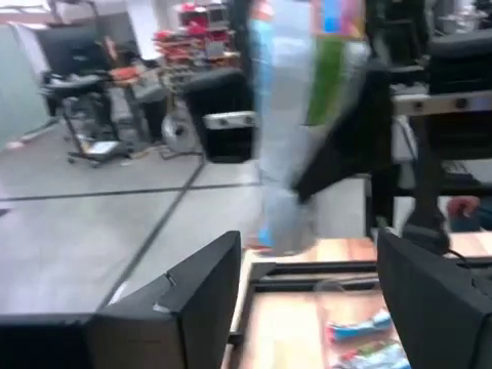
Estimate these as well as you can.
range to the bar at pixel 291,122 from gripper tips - 4 centimetres.
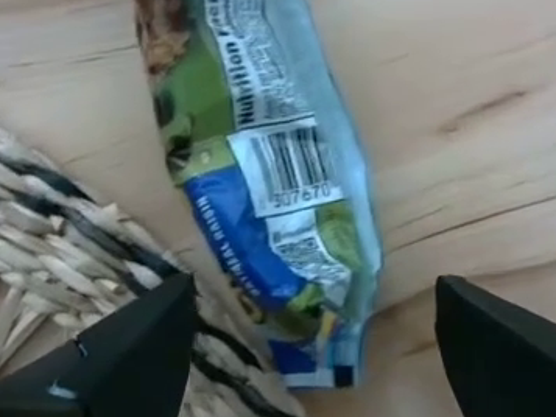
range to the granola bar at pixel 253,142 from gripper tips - 4 centimetres.
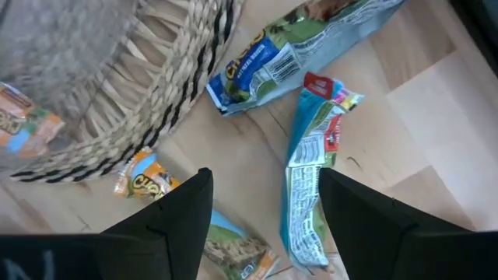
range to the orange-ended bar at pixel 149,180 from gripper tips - 10 centimetres.
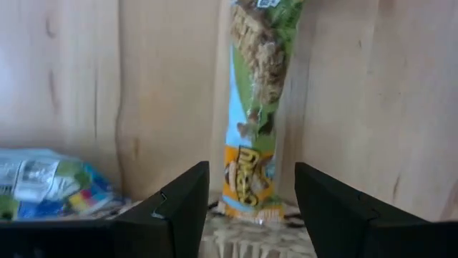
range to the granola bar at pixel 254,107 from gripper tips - 3 centimetres.
